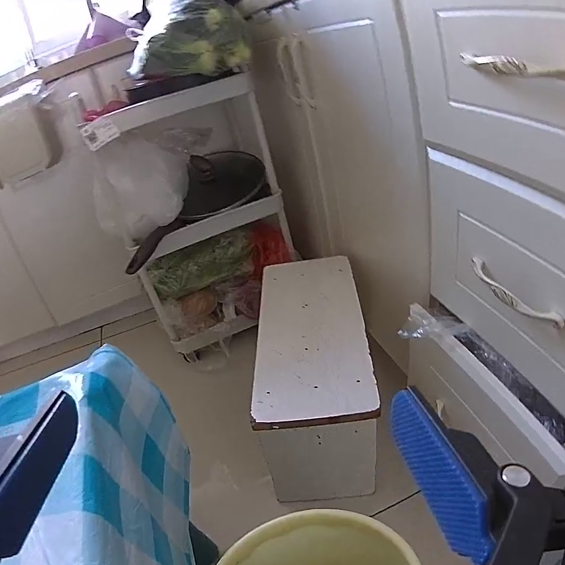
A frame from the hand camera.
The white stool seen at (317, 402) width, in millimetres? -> 165mm
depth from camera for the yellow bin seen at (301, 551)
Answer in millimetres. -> 410mm
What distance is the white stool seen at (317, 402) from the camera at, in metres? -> 0.498m
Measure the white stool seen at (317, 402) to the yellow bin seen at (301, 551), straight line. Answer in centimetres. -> 19.5cm
